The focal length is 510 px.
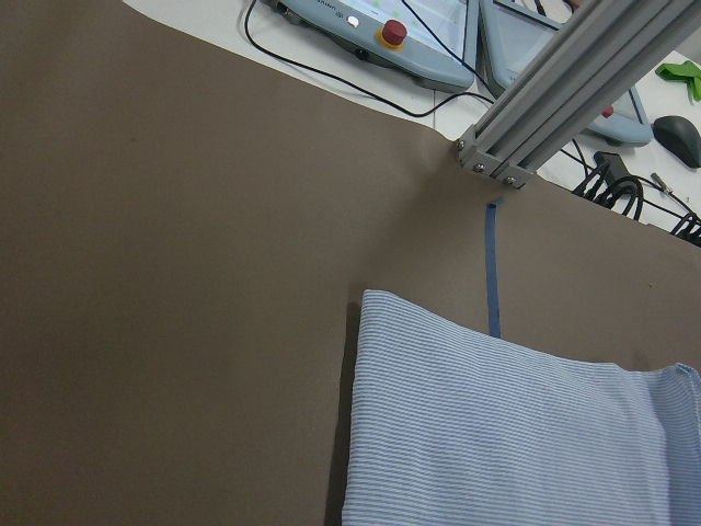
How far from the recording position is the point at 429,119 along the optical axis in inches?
25.11

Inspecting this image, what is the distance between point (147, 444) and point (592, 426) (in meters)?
0.297

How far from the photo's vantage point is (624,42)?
0.335 m

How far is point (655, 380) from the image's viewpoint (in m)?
0.416

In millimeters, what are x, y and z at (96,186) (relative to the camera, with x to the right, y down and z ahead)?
(-152, -47, 304)

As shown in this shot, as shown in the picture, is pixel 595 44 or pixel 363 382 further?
pixel 595 44

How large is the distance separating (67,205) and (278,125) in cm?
16.1

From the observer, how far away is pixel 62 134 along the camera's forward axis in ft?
1.020

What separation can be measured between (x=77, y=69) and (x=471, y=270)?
0.312 meters

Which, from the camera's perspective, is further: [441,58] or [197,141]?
[441,58]

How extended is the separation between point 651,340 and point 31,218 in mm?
481

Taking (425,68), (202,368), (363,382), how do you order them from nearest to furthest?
(202,368) < (363,382) < (425,68)

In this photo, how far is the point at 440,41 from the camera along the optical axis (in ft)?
2.209

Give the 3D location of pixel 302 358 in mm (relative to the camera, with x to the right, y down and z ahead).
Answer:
(-29, 56, 307)

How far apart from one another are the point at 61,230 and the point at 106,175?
4.6 cm

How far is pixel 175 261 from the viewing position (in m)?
0.302

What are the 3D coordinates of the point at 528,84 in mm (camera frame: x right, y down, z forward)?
(131, -134, 377)

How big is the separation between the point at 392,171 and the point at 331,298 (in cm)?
13.4

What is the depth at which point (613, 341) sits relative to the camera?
0.428m

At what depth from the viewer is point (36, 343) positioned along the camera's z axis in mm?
252

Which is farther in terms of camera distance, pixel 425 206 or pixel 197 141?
pixel 425 206

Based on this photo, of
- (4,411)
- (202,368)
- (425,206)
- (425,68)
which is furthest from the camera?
(425,68)

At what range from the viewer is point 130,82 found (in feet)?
1.148
